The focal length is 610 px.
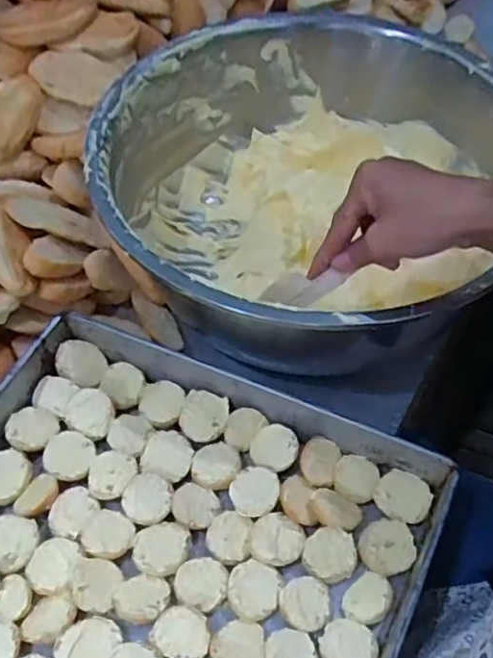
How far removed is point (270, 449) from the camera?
49.4 centimetres

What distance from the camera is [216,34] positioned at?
25.41 inches

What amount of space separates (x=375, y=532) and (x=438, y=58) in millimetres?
458

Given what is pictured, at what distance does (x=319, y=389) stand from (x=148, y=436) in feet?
0.525

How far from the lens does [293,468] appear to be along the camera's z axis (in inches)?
19.24

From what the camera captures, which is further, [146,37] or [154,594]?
[146,37]

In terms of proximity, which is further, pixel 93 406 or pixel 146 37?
pixel 146 37

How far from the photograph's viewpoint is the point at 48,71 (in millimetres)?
642

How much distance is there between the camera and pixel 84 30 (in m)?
0.637

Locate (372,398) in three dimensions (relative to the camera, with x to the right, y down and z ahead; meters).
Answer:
(0.116, 0.066, 0.551)

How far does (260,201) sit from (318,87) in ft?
0.441

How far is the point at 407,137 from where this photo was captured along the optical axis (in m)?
0.680

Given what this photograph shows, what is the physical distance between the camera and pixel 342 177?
725mm

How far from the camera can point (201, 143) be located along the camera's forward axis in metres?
0.696

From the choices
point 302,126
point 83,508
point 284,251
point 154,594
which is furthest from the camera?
point 302,126

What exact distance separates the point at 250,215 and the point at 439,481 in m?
0.348

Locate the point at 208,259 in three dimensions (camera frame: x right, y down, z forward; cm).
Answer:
(-3.8, -6.6, 65.9)

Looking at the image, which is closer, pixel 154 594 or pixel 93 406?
pixel 154 594

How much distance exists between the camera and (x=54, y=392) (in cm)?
53.4

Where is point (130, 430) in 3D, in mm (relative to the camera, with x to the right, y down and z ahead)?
(-98, 88, 511)

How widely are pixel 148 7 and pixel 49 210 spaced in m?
0.235

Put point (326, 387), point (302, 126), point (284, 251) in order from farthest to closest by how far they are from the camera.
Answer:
point (302, 126) → point (284, 251) → point (326, 387)

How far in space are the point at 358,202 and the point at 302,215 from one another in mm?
217
